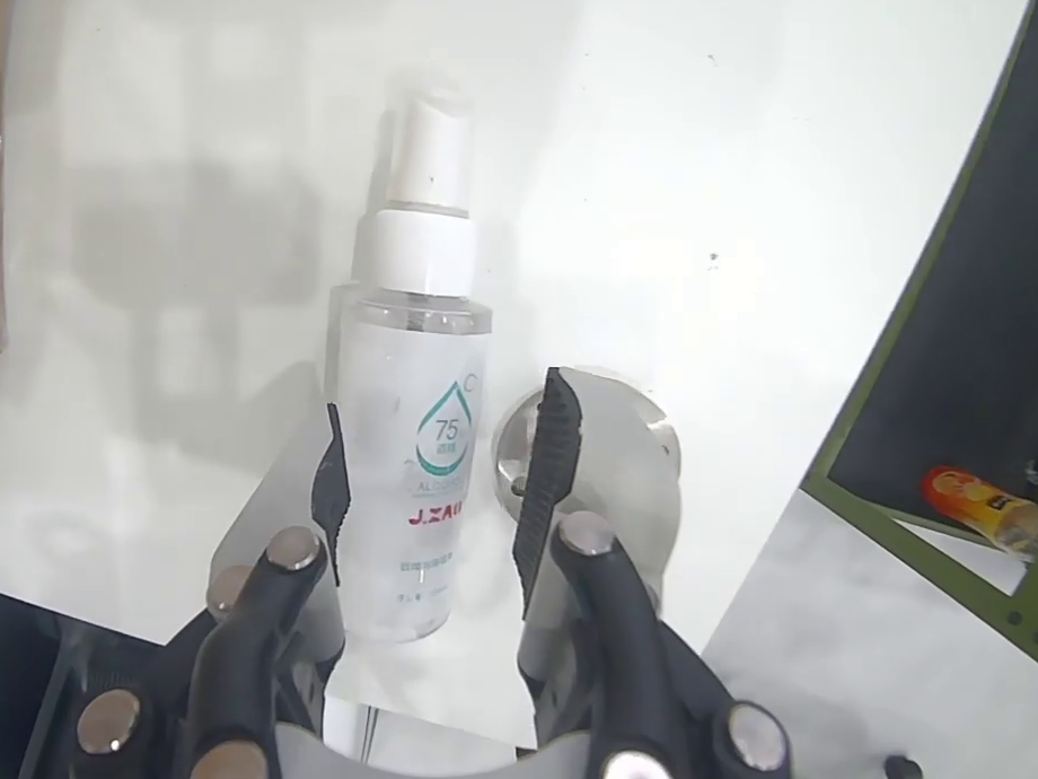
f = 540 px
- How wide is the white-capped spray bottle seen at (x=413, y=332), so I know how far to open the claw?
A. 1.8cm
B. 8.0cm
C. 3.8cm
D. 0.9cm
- C
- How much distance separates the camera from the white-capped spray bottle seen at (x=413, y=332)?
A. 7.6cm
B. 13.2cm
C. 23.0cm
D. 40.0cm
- B
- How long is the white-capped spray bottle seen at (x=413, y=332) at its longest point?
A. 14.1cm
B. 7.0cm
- A
